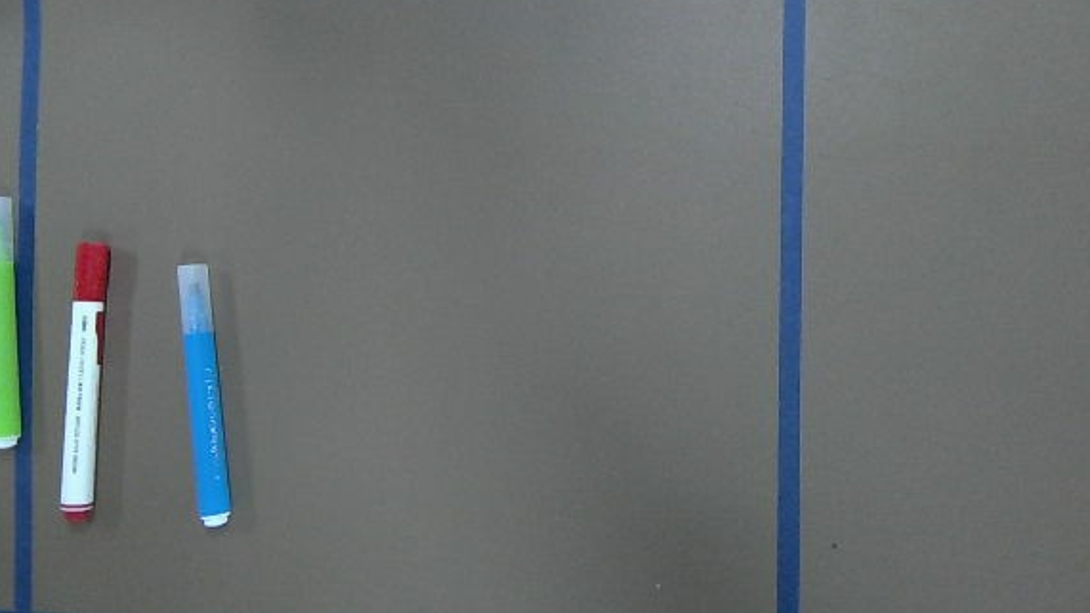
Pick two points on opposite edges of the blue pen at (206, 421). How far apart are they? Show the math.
Real size ≈ 13.4 cm
Edge pixels: (193, 264), (215, 526)
Size in the image = √((215 − 193)² + (526 − 264)²) = 263 px
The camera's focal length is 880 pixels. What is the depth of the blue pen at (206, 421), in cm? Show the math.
Depth = focal length × real size ÷ size in the image = 880 × 13.4 ÷ 263 = 44.8 cm
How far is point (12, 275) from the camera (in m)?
0.47
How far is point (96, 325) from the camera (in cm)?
46.0
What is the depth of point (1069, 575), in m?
0.40
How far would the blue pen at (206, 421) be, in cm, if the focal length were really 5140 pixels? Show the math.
Depth = focal length × real size ÷ size in the image = 5140 × 13.4 ÷ 263 = 261.9 cm
